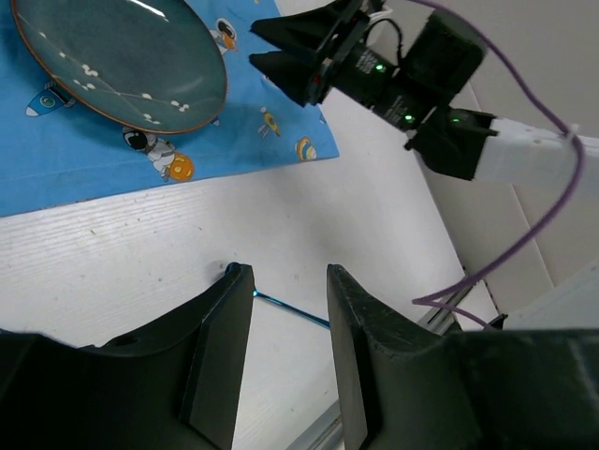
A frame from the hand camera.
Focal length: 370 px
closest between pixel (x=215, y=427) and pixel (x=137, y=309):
pixel (x=215, y=427)
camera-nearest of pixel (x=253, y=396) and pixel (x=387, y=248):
pixel (x=253, y=396)
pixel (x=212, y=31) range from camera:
50.1 centimeters
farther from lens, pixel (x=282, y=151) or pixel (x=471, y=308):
pixel (x=471, y=308)
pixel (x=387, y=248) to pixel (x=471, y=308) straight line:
28.2 centimeters
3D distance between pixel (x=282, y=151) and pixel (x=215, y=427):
46.5 centimeters
